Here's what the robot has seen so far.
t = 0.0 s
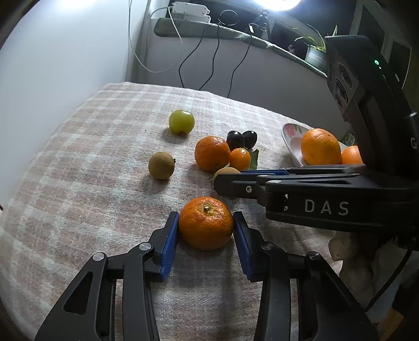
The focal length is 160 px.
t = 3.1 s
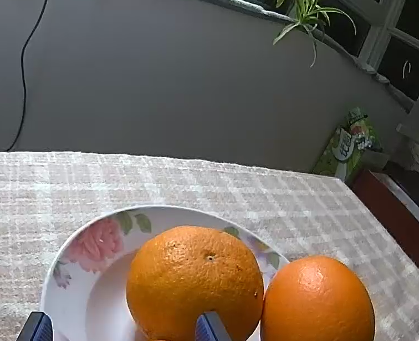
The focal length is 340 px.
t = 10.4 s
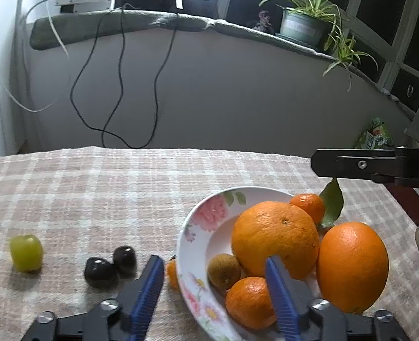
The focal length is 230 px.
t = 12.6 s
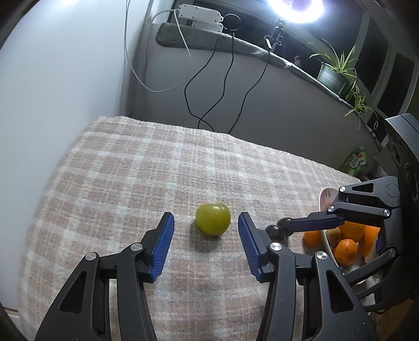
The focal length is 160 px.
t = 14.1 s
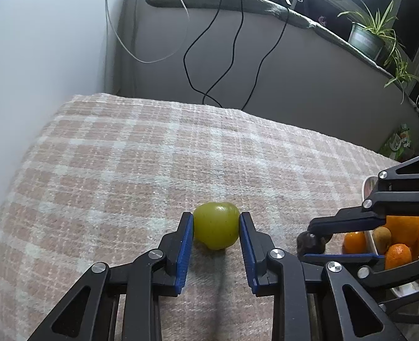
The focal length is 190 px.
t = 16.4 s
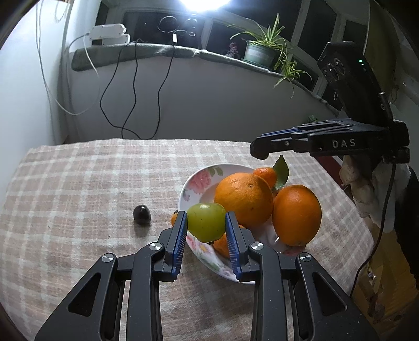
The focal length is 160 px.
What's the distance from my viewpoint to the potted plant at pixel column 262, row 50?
roughly 49.6 centimetres

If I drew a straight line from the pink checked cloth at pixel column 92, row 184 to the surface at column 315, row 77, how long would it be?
roughly 230.2 centimetres

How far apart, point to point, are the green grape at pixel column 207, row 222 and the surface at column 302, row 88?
roughly 84.8 centimetres

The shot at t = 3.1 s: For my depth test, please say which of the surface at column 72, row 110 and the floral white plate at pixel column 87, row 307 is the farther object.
the surface at column 72, row 110

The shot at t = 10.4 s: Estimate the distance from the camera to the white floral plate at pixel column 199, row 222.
roughly 18.8 centimetres

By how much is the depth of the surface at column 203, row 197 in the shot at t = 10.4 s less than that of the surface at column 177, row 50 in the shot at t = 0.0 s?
17.9 centimetres

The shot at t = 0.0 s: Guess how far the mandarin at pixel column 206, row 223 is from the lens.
roughly 9.5 centimetres

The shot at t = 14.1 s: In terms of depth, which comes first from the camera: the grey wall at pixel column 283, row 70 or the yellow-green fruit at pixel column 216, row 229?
the yellow-green fruit

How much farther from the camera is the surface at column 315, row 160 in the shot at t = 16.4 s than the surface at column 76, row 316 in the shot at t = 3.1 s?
29.1 centimetres

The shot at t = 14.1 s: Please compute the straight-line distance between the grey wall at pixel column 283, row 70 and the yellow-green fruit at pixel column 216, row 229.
roughly 49.9 centimetres

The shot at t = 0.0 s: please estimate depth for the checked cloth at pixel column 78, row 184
roughly 11.6 centimetres

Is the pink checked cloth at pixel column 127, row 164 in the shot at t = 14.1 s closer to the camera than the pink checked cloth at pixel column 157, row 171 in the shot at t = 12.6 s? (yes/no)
yes

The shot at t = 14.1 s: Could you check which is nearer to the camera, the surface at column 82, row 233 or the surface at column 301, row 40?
the surface at column 82, row 233

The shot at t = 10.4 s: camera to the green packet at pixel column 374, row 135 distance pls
roughly 73.9 centimetres

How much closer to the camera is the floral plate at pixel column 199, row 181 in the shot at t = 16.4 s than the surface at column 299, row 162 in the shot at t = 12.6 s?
9.9 centimetres

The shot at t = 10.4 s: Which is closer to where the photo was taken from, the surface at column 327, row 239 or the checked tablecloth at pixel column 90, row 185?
the surface at column 327, row 239

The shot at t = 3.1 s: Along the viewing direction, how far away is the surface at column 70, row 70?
roughly 51.3 centimetres

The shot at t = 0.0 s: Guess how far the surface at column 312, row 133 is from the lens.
roughly 19.8 centimetres

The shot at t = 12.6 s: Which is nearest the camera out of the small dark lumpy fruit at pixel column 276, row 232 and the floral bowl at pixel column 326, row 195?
the small dark lumpy fruit

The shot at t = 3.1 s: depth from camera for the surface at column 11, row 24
roughly 41.3 centimetres

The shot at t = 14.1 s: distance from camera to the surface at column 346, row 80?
roughly 45.3 centimetres

